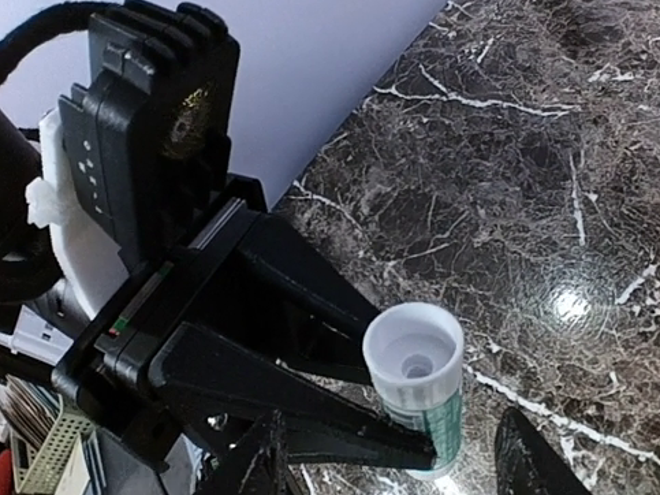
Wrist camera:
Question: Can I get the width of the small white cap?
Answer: 0.9 in.

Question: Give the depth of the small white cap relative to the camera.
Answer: 4.5 in.

